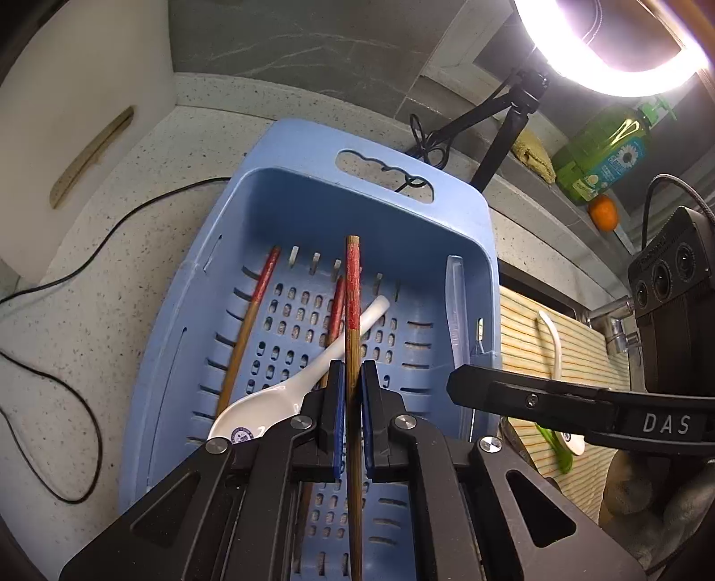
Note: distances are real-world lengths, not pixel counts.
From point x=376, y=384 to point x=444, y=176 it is 0.175 metres.
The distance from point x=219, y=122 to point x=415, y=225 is 0.269 metres.
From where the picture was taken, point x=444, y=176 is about 0.198 metres away.
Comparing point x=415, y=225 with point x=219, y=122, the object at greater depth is point x=219, y=122.
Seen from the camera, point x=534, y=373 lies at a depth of 0.223 metres.
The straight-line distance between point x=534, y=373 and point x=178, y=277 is 0.297 metres.
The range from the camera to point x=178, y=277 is 0.108 metres.
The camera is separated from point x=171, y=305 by 0.103 metres.
